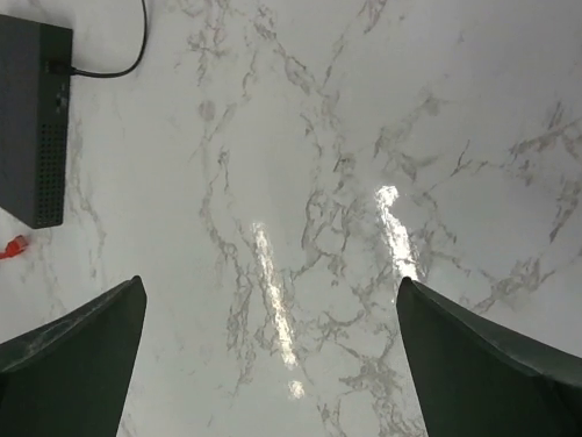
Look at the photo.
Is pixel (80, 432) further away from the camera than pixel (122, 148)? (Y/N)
N
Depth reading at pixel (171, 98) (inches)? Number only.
11.4
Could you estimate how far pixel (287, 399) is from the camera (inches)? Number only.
10.8
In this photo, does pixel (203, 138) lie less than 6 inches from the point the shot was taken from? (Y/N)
N
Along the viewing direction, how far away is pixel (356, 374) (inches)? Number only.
9.6
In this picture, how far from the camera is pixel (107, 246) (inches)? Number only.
13.8
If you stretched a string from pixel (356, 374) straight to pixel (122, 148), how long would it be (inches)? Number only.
8.7
